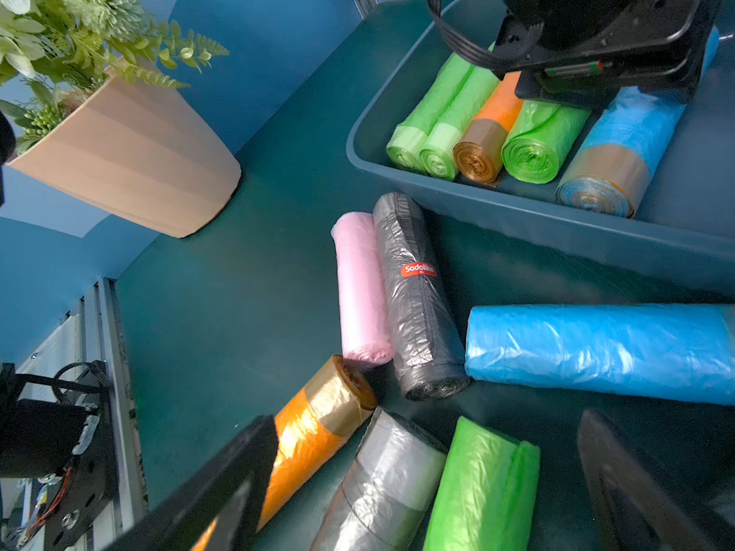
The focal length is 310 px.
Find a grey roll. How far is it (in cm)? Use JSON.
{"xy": [389, 482], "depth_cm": 16.4}
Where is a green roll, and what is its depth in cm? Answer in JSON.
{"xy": [484, 482], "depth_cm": 14.8}
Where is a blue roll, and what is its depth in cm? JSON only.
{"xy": [618, 143], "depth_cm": 19.7}
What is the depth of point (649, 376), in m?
0.14
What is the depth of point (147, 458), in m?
0.30
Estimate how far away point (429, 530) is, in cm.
15.4
